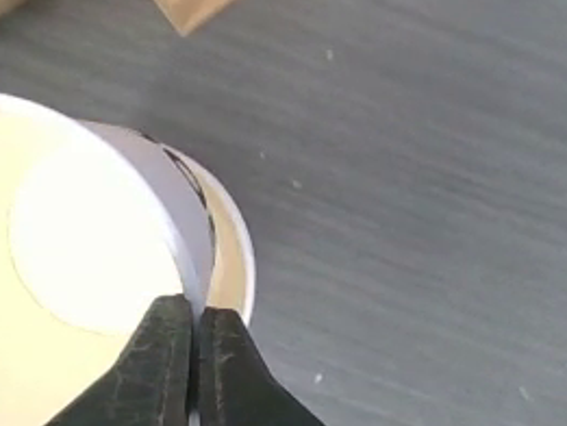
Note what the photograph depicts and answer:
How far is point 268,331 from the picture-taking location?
400 millimetres

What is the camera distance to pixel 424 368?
1.320ft

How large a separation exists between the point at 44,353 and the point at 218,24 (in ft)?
0.760

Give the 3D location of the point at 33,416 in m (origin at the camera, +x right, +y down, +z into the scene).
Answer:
(-0.059, 0.048, 0.196)

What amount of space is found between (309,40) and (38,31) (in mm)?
132

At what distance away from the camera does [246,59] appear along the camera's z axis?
0.408 m

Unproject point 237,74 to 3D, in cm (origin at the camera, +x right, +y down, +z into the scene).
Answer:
(-2.2, -6.6, 40.8)

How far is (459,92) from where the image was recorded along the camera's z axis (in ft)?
1.344

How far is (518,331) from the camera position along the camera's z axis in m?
0.404

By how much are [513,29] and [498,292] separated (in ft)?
0.407

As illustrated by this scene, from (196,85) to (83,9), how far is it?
0.067m

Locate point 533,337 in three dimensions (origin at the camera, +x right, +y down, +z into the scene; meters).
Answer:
(0.115, 0.058, 0.405)

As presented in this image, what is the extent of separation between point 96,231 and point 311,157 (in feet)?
0.630

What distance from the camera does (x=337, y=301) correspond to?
1.323 ft

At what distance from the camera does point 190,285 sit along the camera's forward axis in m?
0.139

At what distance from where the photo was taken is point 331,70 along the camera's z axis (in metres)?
0.409

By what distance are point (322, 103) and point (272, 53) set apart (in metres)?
0.034

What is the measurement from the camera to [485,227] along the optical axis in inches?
16.01
